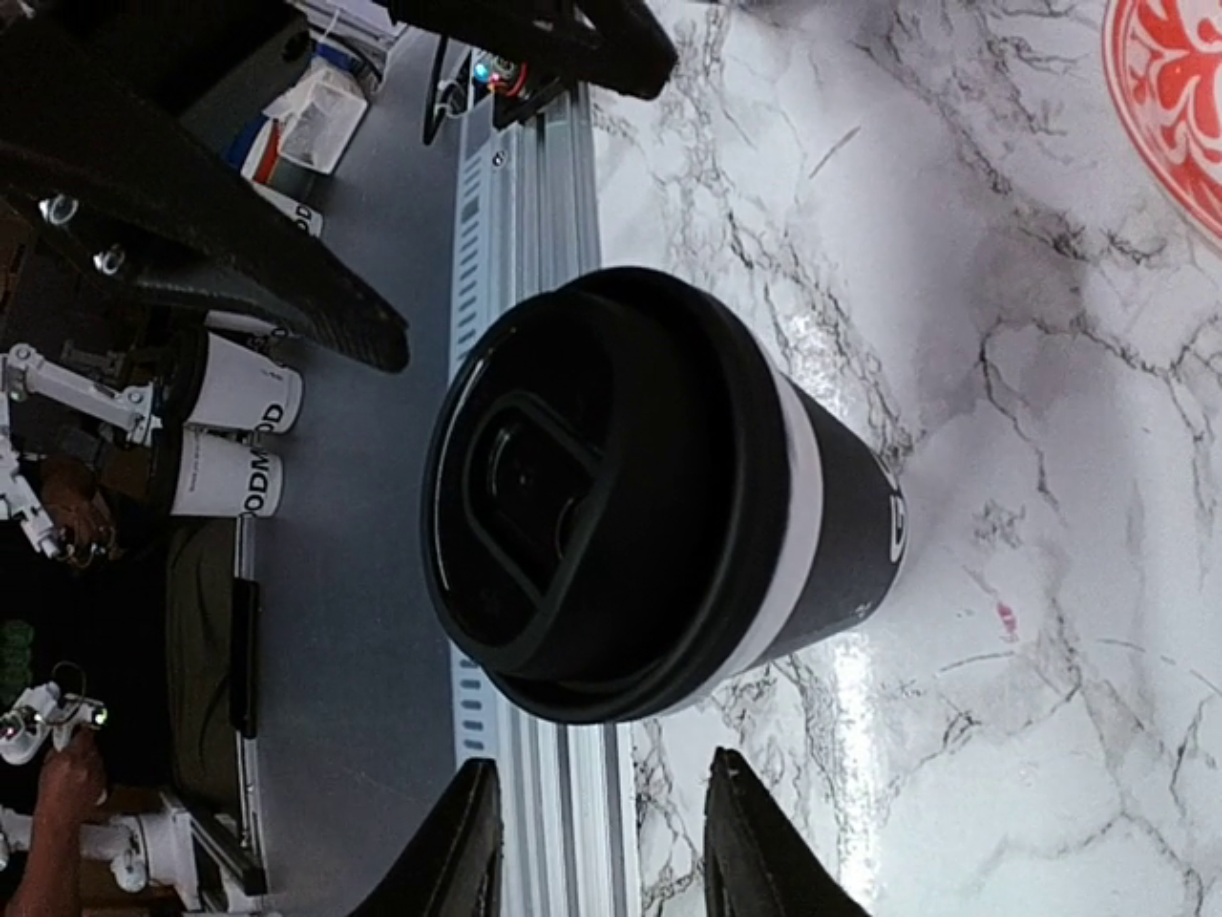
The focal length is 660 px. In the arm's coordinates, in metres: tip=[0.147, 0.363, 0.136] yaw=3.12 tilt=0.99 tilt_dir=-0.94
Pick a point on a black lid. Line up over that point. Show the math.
Black lid: at (608, 440)
Going straight down, the gripper lands at: (874, 699)
Offset right in the image ~ 0.010 m, ignoring height (the point only appears left of the landing spot because of the viewpoint)
Offset up in the image ~ 0.052 m
Image right, in the arm's axes = (cos(yaw), sin(yaw)) = (cos(3.12), sin(3.12)) = (-1.000, 0.022)
Image up, in the arm's axes = (-sin(yaw), cos(yaw)) = (-0.022, -1.000)
Move = offset right * image right + offset up * image up = 0.010 * (-1.000, 0.022) + 0.052 * (-0.022, -1.000) = (-0.011, -0.052) m
Target = tip + move = (0.147, 0.363) + (-0.011, -0.052) = (0.136, 0.311) m
Distance to move = sqrt((-0.011)**2 + (-0.052)**2) = 0.053 m
Lined up already (within 0.02 m)? 0.053 >= 0.02, so no
